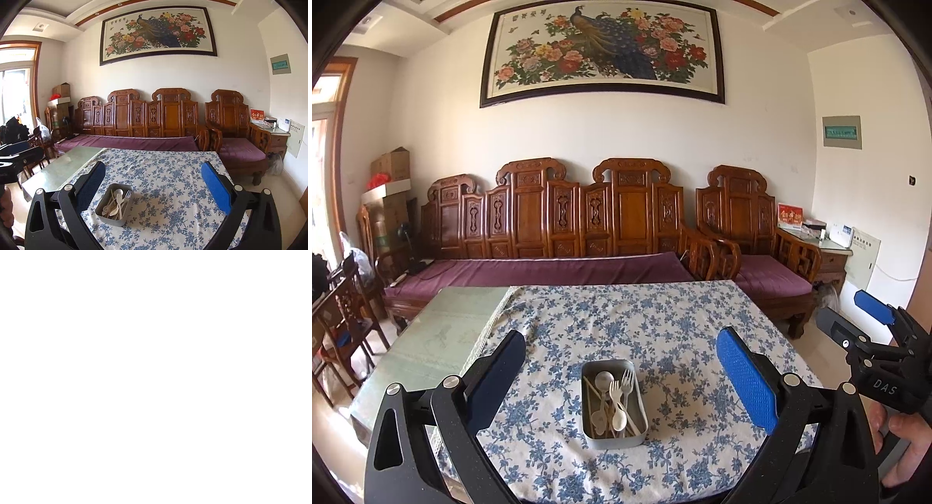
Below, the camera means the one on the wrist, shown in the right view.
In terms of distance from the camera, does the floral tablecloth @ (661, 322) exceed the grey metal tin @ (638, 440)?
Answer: Yes.
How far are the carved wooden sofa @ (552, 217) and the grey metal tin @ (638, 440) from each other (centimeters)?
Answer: 144.0 centimeters.
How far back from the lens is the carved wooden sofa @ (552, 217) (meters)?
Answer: 1.546 meters.
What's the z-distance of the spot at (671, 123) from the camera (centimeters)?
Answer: 143.1 centimeters.
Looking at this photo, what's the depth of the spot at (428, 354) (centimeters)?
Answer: 52.7 centimeters.
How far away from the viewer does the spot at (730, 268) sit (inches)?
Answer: 45.5 inches.
